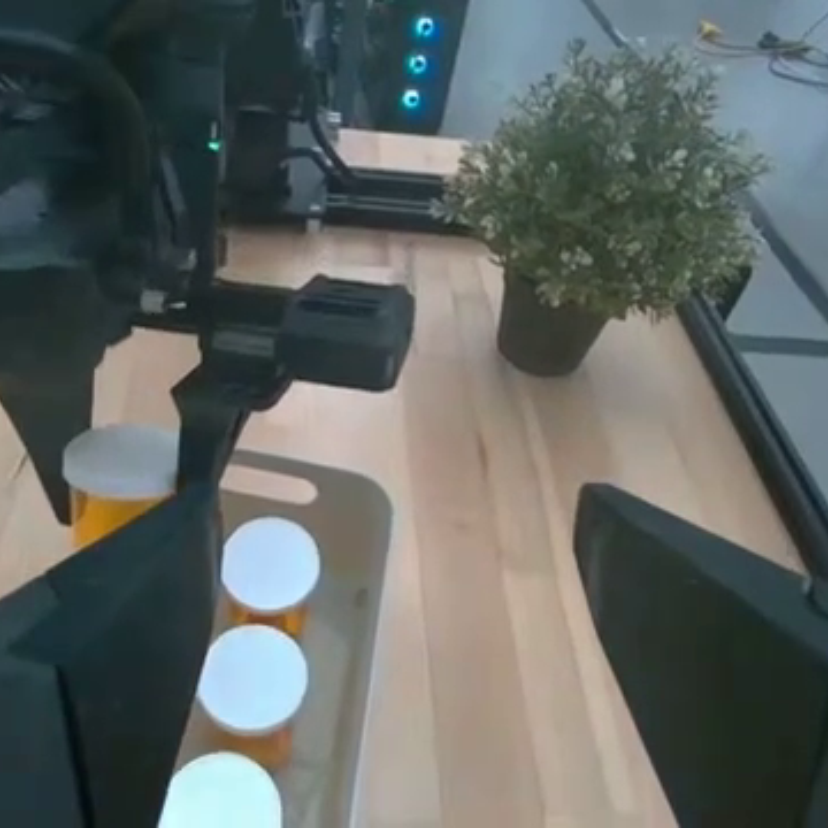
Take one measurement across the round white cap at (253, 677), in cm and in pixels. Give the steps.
Physical size ≈ 4.3 cm
Opposite edges: (253, 626), (253, 734)
Apparent size = 734 - 626 = 108 px
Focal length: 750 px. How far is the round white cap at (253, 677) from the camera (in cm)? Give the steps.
Depth = focal length * physical size / apparent size = 750 * 4.3 / 108 = 29.9 cm
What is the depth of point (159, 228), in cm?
17.2
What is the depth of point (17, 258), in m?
0.158
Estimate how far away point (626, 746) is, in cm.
35.8
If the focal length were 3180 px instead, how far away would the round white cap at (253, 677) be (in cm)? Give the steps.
Depth = focal length * physical size / apparent size = 3180 * 4.3 / 108 = 126.6 cm
